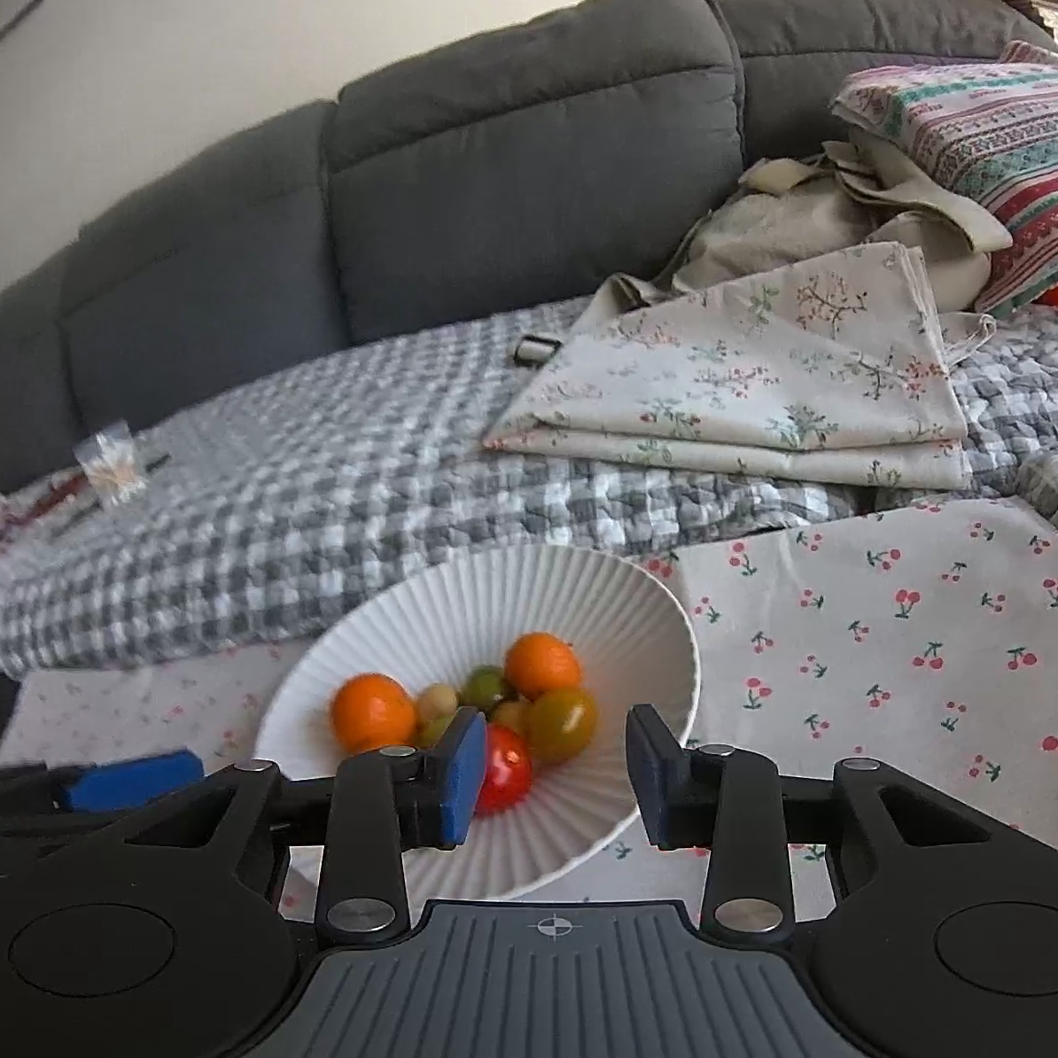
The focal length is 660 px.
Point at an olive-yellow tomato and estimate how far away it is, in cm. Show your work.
Pixel: (560, 723)
Opposite edges: (524, 733), (597, 719)
Size in the image = √((597 - 524)² + (733 - 719)²) = 74 px
Real size ≈ 3.2 cm
Distance = focal length · real size / size in the image = 660 · 3.2 / 74 = 28.5 cm
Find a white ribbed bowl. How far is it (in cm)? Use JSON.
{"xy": [609, 597], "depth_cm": 32.9}
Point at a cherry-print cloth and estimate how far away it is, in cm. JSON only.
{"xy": [954, 659], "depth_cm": 25.7}
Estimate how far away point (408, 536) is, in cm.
41.7
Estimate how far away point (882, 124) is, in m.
0.469
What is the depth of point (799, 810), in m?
0.086
